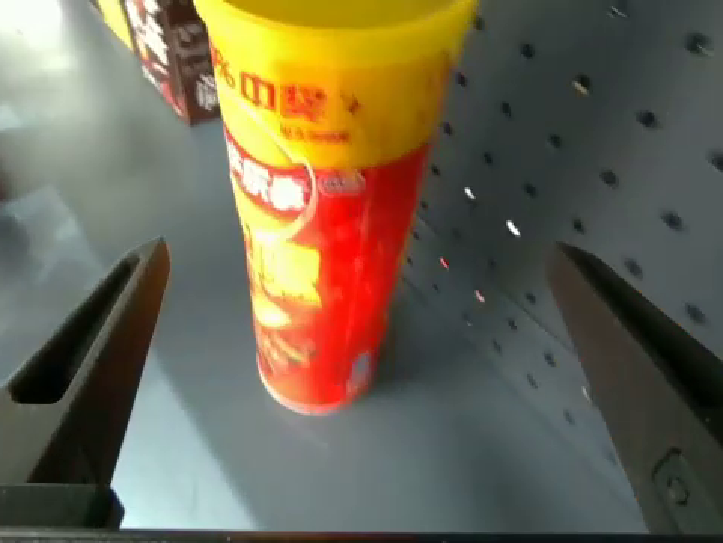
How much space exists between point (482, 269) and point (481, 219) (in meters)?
0.033

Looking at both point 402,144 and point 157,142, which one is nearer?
point 402,144

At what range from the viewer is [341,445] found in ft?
0.894

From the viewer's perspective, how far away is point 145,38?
1.238 ft

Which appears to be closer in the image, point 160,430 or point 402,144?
point 402,144

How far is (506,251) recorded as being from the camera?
269 millimetres

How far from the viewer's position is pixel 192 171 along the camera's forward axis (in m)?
0.377

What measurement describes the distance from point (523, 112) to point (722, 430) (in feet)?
0.568

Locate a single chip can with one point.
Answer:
(329,196)

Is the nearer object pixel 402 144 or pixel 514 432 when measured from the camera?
pixel 402 144

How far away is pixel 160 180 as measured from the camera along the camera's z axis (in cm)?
36.8

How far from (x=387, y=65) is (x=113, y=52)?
0.447m

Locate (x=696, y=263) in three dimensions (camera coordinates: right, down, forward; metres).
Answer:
(0.128, -0.003, 0.197)

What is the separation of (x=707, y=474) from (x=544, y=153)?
0.561ft

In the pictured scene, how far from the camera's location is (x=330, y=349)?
21.9 cm

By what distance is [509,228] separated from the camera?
26.1 cm

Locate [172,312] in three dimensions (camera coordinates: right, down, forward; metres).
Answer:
(-0.122, 0.027, 0.309)

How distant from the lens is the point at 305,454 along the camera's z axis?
0.267 m
